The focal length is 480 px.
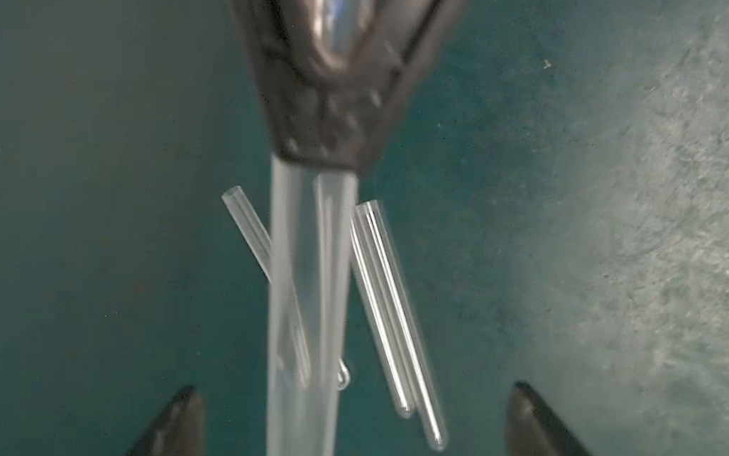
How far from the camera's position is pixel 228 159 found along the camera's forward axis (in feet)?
1.196

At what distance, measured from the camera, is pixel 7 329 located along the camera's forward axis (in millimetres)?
419

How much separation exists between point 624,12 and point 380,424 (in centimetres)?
29.6

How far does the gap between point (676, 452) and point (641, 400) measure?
29 millimetres

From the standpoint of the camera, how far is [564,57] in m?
0.302

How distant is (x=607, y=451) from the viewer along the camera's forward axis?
0.305 meters

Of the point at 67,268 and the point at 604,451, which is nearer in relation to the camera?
the point at 604,451

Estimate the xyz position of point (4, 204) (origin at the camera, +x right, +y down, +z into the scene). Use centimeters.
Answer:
(-32.2, -2.1, 42.0)

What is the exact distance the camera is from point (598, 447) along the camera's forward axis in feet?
1.004

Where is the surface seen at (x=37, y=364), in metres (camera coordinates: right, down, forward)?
(-0.270, 0.102, 0.411)

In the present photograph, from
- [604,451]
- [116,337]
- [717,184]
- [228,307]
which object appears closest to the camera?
[717,184]

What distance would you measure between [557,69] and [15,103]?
1.511ft

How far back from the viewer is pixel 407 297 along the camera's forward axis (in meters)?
0.331

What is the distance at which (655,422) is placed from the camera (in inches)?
11.73

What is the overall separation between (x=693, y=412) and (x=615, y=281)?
0.075m

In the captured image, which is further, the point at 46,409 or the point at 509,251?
the point at 46,409

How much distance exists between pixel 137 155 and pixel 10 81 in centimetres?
16.2

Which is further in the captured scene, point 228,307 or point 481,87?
point 228,307

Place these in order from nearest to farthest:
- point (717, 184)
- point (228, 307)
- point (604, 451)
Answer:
point (717, 184), point (604, 451), point (228, 307)

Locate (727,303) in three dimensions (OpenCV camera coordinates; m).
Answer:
(0.205, 0.037, 0.286)

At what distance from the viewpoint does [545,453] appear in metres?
0.084

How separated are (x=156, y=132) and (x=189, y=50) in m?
0.069

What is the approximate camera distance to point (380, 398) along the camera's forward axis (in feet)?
1.110
